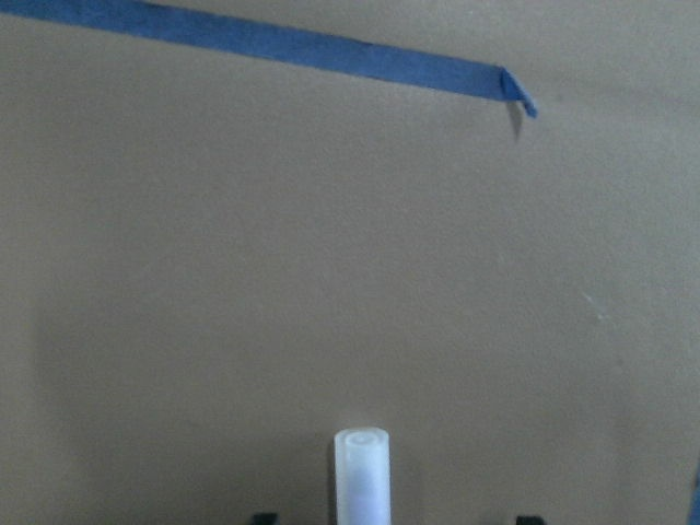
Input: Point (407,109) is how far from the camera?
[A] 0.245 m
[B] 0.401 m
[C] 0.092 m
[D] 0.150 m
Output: [D] 0.150 m
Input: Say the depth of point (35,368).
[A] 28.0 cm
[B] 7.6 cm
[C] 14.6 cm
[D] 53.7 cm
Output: [C] 14.6 cm
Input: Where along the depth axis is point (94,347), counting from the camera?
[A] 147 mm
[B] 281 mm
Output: [A] 147 mm
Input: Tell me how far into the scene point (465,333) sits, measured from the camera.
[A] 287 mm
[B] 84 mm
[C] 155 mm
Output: [C] 155 mm
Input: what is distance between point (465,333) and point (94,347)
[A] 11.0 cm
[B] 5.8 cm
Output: [A] 11.0 cm
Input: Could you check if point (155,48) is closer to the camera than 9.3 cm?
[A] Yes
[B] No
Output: [B] No
